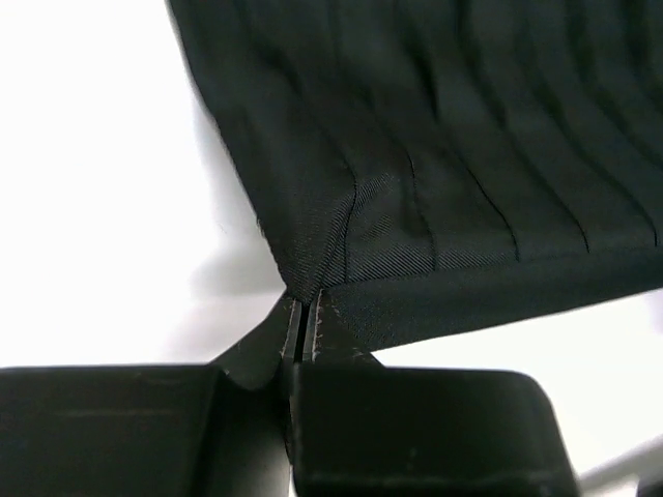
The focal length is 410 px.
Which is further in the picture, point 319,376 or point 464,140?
point 464,140

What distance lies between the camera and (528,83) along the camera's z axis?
27.1 cm

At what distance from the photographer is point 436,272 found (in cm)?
19.1

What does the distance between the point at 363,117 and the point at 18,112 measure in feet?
0.576

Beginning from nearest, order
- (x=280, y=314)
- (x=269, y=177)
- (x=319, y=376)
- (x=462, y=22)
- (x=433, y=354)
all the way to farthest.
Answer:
(x=319, y=376) → (x=280, y=314) → (x=269, y=177) → (x=462, y=22) → (x=433, y=354)

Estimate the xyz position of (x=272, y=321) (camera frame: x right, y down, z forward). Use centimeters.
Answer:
(-1.3, 1.8, 10.7)

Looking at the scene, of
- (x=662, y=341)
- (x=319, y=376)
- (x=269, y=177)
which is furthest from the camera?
(x=662, y=341)

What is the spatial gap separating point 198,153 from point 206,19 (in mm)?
69

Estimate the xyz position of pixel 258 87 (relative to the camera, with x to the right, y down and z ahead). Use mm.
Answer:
(-34, -85, 210)

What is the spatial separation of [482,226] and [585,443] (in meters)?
0.319

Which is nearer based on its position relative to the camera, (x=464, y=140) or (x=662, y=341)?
(x=464, y=140)

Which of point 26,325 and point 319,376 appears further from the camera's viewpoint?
point 26,325

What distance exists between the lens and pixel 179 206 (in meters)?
0.232

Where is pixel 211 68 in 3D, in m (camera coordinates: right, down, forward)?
(-0.058, -0.096, 0.211)

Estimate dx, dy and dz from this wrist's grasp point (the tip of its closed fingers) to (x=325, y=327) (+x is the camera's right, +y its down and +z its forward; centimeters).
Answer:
(0.6, 0.2, -4.7)

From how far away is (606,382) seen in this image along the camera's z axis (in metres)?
0.378

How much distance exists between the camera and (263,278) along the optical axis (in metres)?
0.256

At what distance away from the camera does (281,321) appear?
0.351 ft

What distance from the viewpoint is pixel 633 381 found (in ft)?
1.281

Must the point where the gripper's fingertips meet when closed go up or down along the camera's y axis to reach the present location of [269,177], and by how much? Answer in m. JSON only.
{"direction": "up", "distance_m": 0.051}

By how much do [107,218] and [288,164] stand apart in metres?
0.110

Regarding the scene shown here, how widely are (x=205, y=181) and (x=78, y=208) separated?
2.69 inches

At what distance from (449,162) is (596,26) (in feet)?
0.570

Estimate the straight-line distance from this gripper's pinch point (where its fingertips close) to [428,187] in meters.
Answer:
0.100

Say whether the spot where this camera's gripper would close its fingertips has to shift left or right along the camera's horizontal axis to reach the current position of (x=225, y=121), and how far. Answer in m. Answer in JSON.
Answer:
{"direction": "left", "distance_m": 0.044}

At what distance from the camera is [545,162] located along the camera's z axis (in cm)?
25.3

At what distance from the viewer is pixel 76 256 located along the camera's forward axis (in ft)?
0.724
